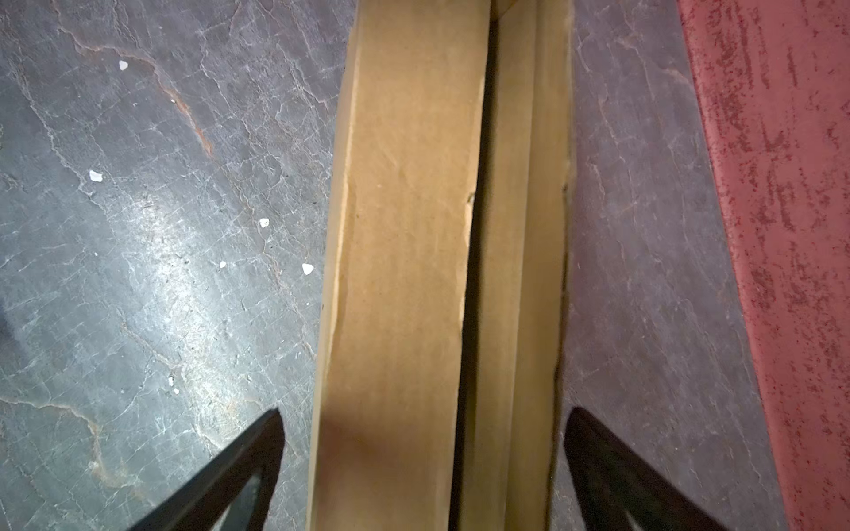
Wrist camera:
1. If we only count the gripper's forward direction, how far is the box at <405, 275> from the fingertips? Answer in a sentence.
In the gripper's forward direction, the gap from the tips to the box at <405, 275> measures 1.3 in.
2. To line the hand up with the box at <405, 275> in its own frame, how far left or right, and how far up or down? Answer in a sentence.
In the gripper's own frame, pointing the fingers straight at the box at <405, 275> calls for a shift of 0.2 in left and 1.4 in up.
